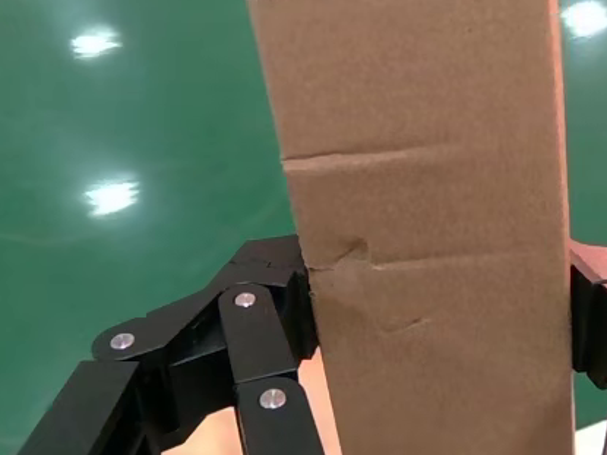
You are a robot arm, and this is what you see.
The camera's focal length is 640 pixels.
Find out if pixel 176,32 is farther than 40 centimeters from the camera Yes.
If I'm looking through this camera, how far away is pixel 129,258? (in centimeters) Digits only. 67.3
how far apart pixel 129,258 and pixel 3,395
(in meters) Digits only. 0.170
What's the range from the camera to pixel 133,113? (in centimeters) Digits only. 74.4
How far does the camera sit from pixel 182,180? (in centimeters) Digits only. 69.6
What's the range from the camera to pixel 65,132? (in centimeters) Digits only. 75.3
